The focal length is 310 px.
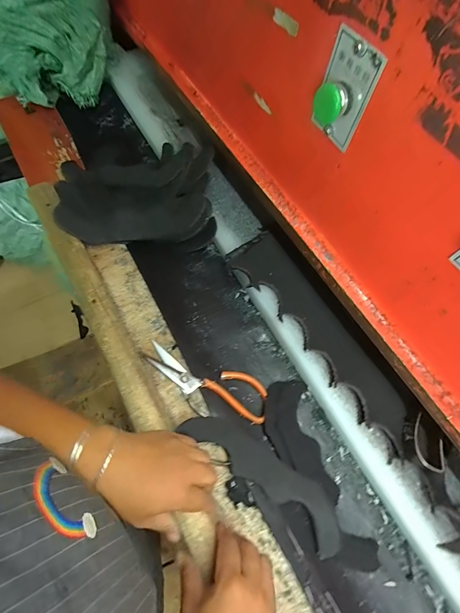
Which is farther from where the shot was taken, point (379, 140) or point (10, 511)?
point (379, 140)

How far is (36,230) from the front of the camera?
1.234 meters

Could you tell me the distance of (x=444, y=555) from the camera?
0.360m

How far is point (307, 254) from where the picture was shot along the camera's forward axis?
0.449 metres

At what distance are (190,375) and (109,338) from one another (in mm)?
121

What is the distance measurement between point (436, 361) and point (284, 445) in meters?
0.215

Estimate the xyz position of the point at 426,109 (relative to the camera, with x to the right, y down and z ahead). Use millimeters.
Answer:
(157, -157, 249)

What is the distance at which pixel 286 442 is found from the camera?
16.65 inches

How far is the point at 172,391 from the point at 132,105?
0.591 meters

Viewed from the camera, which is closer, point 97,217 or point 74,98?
point 97,217

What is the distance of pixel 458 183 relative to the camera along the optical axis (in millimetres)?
255

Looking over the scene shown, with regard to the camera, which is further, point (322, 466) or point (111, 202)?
point (111, 202)

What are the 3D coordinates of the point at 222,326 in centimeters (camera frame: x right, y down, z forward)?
(-1.3, 3.1, 49.5)

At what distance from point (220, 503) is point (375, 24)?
1.655ft

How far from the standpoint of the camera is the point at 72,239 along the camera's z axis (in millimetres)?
478

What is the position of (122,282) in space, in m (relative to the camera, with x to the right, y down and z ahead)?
(-0.172, -0.038, 0.497)

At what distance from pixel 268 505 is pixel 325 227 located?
36.8 centimetres

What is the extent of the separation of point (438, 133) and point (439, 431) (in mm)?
340

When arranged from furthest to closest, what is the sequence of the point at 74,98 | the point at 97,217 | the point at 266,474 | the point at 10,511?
the point at 74,98 → the point at 97,217 → the point at 266,474 → the point at 10,511

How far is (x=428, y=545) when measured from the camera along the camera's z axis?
36.5cm

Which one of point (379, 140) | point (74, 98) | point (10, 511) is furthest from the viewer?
point (74, 98)

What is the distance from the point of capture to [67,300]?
1.667m

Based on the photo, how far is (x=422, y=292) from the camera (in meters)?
0.337
